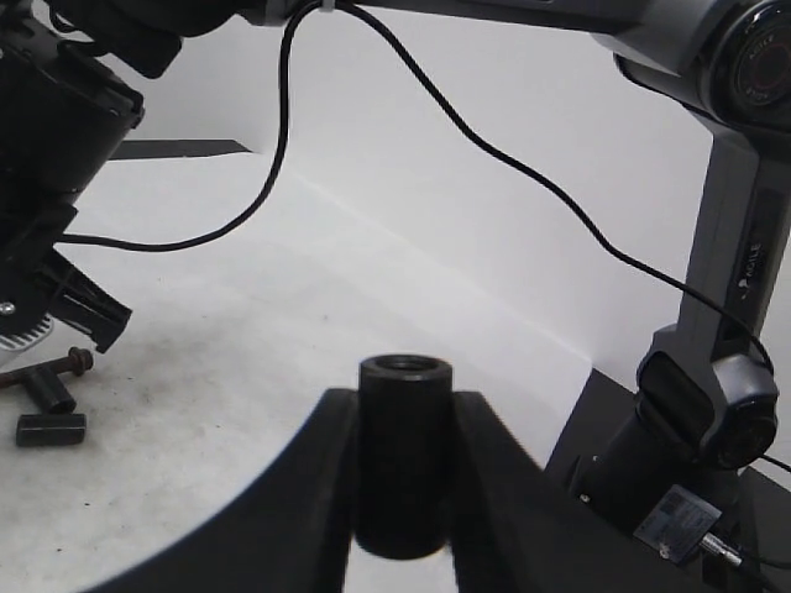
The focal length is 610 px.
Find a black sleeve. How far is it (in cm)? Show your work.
Location: (407, 463)
Opposite edges: (403, 560), (406, 355)
Size in pixels = √((406 − 403)² + (560 − 355)²) = 205 px
True size ≈ 3.6 cm
Distance = focal length × true size ÷ size in pixels = 610 × 3.6 ÷ 205 = 10.7 cm
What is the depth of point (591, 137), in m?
0.704
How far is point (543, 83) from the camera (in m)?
0.709
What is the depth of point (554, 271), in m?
0.773
